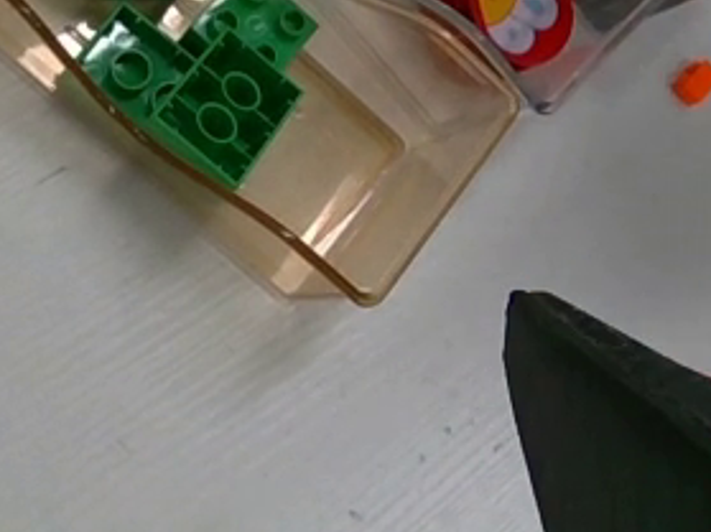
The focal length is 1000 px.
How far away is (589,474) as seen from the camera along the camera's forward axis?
0.121m

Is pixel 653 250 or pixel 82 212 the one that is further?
pixel 653 250

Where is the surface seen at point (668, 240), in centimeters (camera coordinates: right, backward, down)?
(11.7, -39.3, -1.0)

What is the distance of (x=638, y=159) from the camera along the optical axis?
39.1 centimetres

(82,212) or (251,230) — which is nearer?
(82,212)

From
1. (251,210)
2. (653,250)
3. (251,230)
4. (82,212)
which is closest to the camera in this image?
(251,210)

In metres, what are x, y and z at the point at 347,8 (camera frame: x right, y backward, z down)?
(-0.003, -0.307, -0.080)

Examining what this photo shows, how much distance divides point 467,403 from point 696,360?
0.321 ft

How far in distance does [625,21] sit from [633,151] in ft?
0.269

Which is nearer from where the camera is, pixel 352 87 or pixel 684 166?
pixel 352 87

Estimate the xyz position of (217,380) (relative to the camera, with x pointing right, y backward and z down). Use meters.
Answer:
(-0.045, -0.321, 0.037)

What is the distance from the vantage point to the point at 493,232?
364 mm

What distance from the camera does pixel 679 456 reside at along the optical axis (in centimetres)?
9.6

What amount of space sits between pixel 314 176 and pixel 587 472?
0.748 ft

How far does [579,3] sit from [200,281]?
0.179m

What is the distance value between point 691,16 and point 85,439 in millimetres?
284

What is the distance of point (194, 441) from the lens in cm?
31.6

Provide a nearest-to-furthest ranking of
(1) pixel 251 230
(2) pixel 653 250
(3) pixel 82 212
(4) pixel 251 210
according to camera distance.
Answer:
1. (4) pixel 251 210
2. (3) pixel 82 212
3. (1) pixel 251 230
4. (2) pixel 653 250

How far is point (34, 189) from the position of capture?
30.3 cm

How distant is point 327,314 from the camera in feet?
1.106

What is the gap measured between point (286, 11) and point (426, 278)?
0.105 metres

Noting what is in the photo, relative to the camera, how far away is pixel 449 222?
358 millimetres

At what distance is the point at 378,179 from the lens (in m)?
0.349
